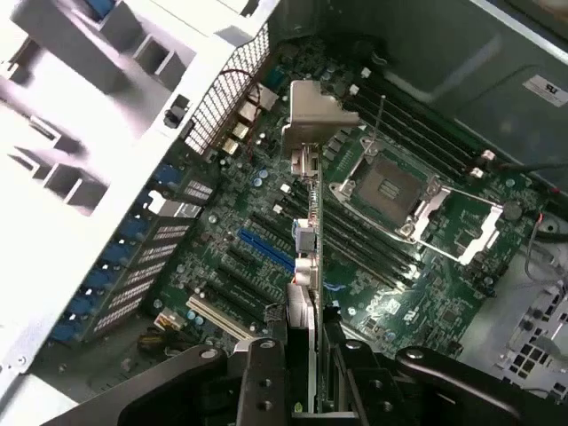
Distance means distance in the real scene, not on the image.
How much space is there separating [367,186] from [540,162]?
0.16 metres

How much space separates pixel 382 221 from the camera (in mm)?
346

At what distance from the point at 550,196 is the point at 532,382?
0.18 metres

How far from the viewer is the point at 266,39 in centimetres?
28.2

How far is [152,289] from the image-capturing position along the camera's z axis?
0.35 metres

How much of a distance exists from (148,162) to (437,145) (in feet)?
0.91

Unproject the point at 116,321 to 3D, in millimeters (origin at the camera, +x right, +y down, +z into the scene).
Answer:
(-140, 88, 293)

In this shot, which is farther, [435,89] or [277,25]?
[435,89]

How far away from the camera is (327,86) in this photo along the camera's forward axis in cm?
34.9

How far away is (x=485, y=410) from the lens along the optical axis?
8.2 centimetres

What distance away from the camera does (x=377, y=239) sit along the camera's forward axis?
13.51 inches

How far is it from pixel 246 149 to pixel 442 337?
0.27m

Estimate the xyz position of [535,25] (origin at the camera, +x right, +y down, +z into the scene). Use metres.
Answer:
(0.148, -0.112, 0.202)

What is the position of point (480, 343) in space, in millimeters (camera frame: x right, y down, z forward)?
(207, 132, 363)

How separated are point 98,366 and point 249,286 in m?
0.15

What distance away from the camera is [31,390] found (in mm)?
201

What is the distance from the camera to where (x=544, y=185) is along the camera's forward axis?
0.35 meters

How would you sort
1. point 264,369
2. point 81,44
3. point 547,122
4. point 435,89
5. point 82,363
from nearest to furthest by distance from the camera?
point 264,369
point 82,363
point 547,122
point 81,44
point 435,89

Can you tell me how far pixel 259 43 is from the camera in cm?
27.3

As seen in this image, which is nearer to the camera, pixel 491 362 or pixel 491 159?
pixel 491 159

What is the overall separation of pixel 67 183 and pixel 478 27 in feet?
1.21

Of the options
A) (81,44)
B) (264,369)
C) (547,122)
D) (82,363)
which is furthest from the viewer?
(81,44)
